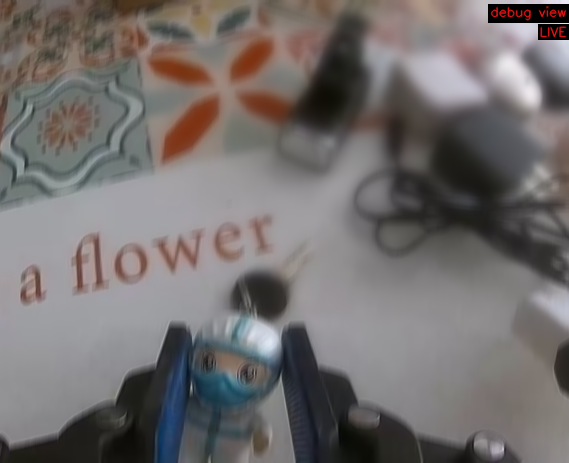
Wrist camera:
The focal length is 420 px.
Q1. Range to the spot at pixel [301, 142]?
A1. 18.9 centimetres

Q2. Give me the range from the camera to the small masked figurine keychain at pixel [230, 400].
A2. 9.6 centimetres

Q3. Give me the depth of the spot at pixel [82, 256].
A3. 16.9 centimetres

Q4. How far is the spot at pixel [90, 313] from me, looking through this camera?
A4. 15.6 centimetres

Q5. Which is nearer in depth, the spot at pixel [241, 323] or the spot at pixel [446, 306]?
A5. the spot at pixel [241, 323]

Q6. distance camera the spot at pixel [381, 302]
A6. 16.8 centimetres

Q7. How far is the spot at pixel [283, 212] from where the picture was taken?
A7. 18.7 centimetres

